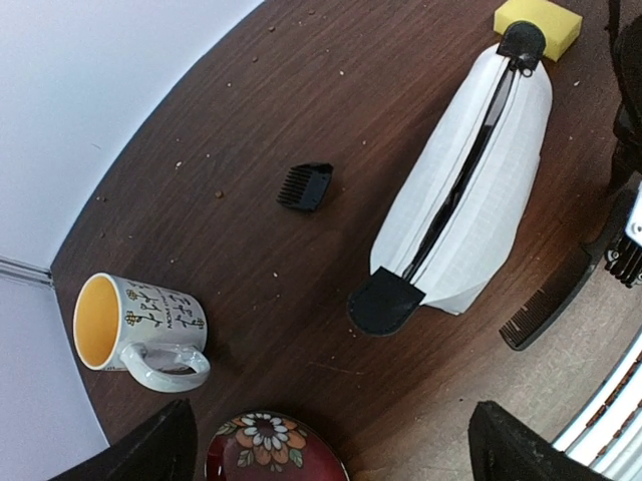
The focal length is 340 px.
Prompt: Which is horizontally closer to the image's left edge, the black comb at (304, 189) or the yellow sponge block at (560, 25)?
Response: the black comb

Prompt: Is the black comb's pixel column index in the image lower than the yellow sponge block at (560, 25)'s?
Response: yes

